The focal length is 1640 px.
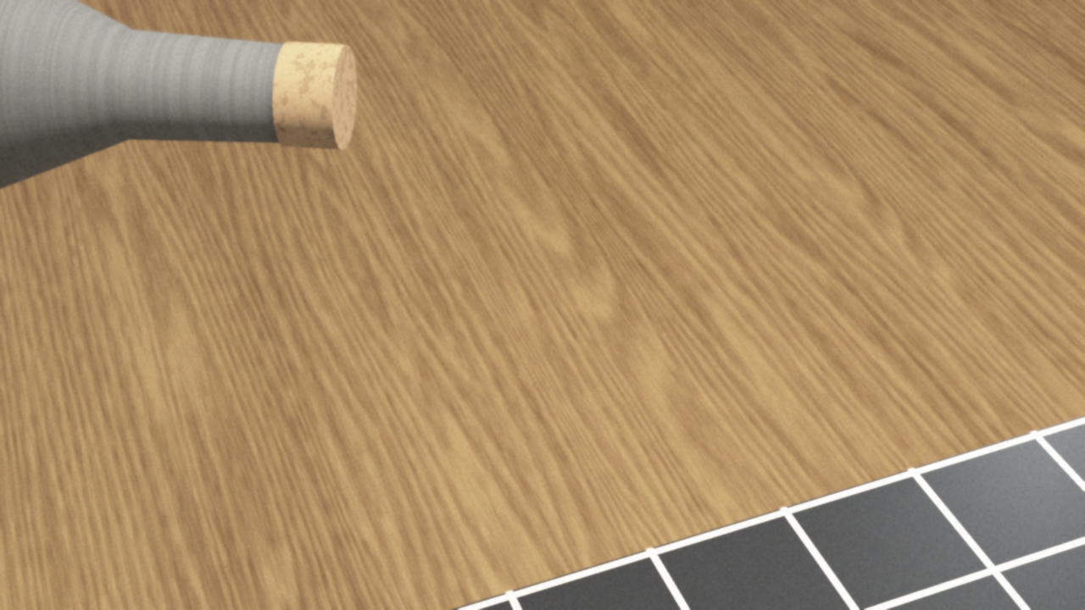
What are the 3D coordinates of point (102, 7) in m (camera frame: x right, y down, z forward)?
(-0.797, -0.540, 2.967)

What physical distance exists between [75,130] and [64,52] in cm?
2.2

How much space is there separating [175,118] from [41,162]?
0.142 feet

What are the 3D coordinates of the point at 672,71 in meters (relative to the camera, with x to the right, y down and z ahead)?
(0.215, -0.387, 2.712)

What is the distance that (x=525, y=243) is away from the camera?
2.339m

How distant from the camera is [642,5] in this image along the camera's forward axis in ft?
9.516

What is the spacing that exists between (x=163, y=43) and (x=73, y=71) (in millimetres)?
26

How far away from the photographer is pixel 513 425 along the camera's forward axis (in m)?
2.032

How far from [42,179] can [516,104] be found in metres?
0.748

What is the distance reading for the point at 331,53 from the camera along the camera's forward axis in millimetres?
461

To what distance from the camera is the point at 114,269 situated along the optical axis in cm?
232.2

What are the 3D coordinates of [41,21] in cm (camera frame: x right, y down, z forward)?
(-14.0, -8.0, 46.0)

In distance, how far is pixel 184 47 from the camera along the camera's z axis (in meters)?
0.464

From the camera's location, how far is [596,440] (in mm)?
2004

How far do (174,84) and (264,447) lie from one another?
1.591 m

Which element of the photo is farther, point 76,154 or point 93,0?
point 93,0

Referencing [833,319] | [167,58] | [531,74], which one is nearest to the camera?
[167,58]

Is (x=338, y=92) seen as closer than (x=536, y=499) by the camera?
Yes

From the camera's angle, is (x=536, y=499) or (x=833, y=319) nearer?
(x=536, y=499)

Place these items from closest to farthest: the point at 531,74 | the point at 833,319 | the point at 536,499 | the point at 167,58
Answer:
the point at 167,58 → the point at 536,499 → the point at 833,319 → the point at 531,74

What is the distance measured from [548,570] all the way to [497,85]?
3.564 feet

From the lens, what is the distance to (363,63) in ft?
9.082

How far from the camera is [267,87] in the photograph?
45.9 centimetres
